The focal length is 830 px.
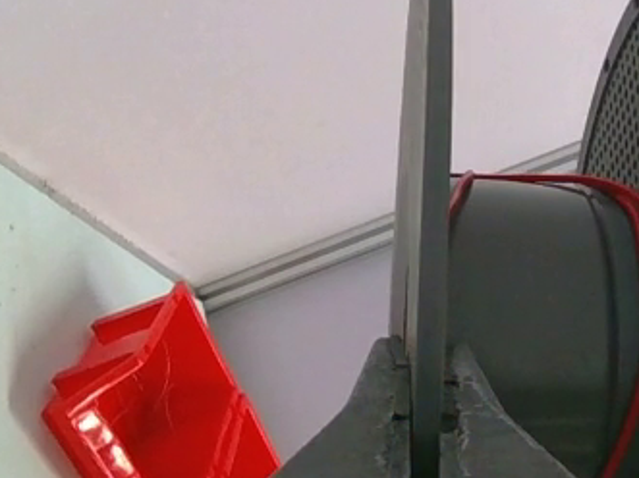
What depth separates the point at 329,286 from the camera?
3.364 ft

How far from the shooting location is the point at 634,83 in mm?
201

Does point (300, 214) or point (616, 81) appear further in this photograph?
point (300, 214)

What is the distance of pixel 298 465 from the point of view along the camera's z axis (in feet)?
0.30

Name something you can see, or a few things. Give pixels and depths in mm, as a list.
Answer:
- red bin (147,407): 728 mm
- hub (543,320): 157 mm

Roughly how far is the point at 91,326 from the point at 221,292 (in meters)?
0.32

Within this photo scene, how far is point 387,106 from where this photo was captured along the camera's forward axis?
0.82 meters

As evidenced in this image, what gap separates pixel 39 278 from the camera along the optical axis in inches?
27.13

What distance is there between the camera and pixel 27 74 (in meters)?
0.67

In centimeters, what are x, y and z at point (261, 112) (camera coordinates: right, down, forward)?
(-5.0, -11.5, 77.7)

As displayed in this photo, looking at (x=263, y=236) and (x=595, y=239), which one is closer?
(x=595, y=239)

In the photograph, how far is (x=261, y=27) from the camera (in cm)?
68.1

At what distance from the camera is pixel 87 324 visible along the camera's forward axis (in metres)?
0.73

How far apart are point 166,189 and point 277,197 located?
0.12 m

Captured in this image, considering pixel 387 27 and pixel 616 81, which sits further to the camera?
pixel 387 27

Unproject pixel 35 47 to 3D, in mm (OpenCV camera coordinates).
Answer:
(-204, -140, 645)

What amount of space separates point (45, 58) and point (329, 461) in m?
0.62

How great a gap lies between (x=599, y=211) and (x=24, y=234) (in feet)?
1.95
